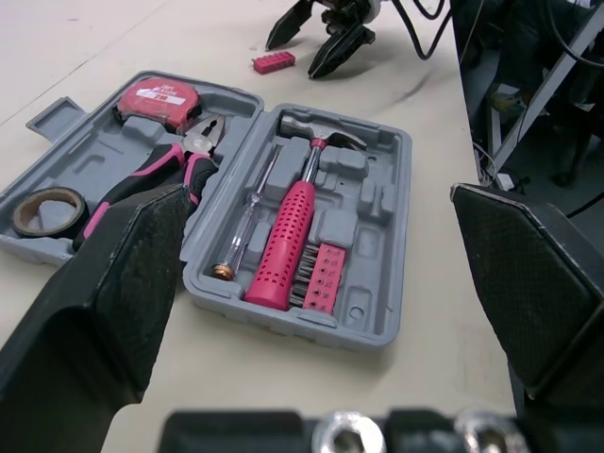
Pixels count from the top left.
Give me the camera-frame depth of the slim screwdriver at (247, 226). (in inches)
About 9.3 in

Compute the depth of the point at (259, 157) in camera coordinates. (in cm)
About 28.6 cm

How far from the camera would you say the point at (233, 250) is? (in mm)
About 223 mm

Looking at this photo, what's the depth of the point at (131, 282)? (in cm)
About 6.4 cm

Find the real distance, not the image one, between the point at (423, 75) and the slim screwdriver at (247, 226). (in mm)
About 339 mm

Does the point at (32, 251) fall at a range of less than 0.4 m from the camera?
Yes

